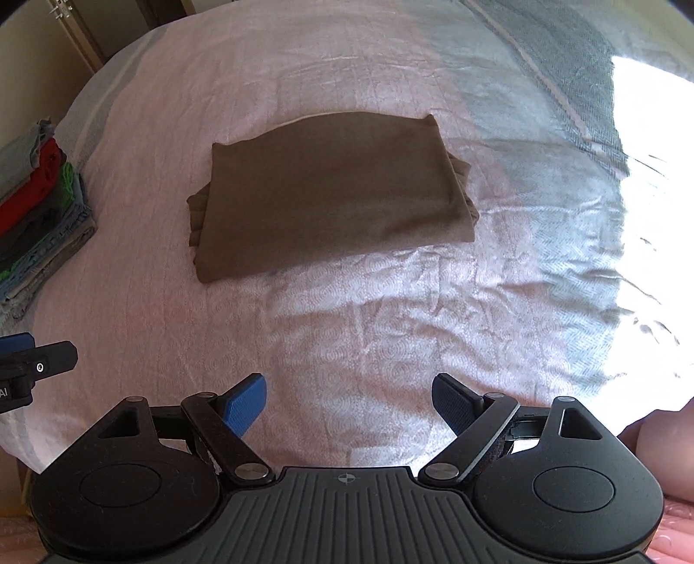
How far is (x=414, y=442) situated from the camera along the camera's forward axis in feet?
1.02

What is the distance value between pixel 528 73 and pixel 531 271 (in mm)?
541

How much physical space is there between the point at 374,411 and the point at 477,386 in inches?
4.66

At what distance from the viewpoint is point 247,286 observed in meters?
0.39

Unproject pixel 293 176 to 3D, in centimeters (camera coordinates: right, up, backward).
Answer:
(-7.8, 18.2, -43.8)

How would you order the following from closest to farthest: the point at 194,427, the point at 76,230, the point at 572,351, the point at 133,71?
the point at 194,427 < the point at 572,351 < the point at 76,230 < the point at 133,71

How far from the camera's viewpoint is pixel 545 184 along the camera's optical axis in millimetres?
406

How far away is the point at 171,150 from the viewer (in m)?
0.50

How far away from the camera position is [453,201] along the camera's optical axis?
375 mm

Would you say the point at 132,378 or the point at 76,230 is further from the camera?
the point at 76,230

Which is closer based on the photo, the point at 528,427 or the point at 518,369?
the point at 528,427

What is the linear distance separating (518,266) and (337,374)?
0.872ft

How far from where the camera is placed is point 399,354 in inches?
13.68

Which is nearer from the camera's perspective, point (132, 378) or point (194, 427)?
point (194, 427)

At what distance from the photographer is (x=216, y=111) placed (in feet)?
1.70

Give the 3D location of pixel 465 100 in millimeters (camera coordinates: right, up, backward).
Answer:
(221, 378, -488)

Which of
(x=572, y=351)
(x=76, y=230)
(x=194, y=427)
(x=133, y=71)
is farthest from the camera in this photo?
(x=133, y=71)

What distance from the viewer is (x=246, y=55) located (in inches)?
22.81

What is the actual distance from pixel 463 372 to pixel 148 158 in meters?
0.66

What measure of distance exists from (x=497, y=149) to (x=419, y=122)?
0.14m

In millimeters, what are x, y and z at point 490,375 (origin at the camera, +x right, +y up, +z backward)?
(163, -83, -333)

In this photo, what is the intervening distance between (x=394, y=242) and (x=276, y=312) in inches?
6.44

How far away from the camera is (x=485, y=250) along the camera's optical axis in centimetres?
38.4
